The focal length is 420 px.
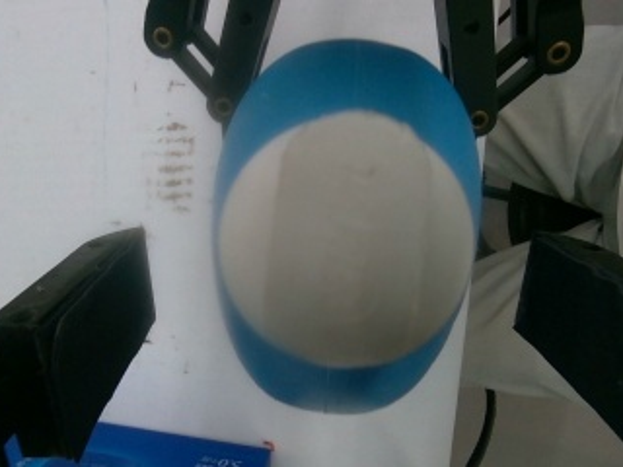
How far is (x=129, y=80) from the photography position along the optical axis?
1.103ft

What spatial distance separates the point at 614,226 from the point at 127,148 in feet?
1.595

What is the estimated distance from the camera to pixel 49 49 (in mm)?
340

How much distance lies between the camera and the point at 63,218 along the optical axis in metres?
0.351

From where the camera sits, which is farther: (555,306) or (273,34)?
(273,34)

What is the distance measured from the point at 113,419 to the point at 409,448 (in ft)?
0.833

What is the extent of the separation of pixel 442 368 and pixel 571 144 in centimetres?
27.2

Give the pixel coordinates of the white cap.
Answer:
(347, 238)

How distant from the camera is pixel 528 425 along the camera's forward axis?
1.011m

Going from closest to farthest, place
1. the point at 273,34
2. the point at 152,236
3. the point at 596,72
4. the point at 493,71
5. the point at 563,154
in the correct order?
1. the point at 493,71
2. the point at 273,34
3. the point at 152,236
4. the point at 596,72
5. the point at 563,154

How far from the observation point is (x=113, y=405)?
361mm

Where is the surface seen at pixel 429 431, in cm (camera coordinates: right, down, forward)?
(9.4, 15.8, 34.0)

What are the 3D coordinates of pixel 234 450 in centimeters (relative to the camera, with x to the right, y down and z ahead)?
(-6.4, 17.9, 34.4)

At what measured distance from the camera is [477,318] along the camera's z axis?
0.469 metres

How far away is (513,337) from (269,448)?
27.6 cm

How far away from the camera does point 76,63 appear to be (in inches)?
13.33

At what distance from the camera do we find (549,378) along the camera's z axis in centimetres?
46.2

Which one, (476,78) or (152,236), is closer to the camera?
(476,78)
